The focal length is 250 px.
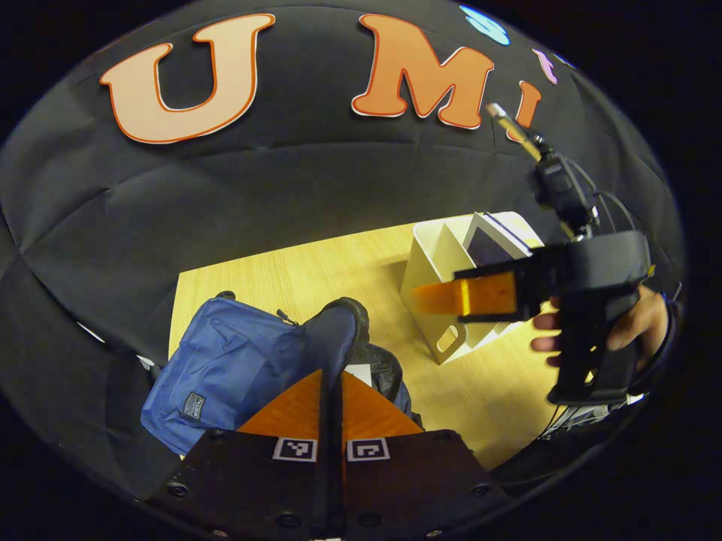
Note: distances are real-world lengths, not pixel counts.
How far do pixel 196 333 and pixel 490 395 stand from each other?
0.601 m

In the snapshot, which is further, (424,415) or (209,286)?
(209,286)

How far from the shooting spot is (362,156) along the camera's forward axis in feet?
1.612

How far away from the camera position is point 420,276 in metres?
0.473

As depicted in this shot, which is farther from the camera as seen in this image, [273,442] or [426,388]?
[426,388]

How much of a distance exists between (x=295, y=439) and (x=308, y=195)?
1.818ft

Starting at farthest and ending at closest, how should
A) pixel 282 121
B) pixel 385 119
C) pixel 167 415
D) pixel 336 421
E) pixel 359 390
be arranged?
pixel 385 119, pixel 282 121, pixel 167 415, pixel 359 390, pixel 336 421

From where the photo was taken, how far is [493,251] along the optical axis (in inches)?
16.39

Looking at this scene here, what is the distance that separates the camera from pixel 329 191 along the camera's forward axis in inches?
21.48

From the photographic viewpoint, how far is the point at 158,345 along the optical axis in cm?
55.9

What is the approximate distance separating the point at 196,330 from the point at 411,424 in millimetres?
385

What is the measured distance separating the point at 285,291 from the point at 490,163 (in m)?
0.782

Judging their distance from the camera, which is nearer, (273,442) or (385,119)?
(273,442)

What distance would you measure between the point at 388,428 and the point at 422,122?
2.004 feet

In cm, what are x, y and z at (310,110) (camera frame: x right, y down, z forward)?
(-7.8, -34.4, 35.3)

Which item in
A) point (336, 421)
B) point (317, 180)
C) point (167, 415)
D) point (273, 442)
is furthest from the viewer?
point (317, 180)

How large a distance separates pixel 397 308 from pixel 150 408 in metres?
0.557

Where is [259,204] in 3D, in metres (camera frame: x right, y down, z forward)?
(-0.231, -0.176, 0.503)

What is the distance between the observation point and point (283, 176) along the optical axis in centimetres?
46.5

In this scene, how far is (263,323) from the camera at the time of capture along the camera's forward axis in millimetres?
369

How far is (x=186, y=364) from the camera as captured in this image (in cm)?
27.8

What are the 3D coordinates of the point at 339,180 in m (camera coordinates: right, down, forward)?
(-0.044, -0.240, 0.530)

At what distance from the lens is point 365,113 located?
15.45 inches
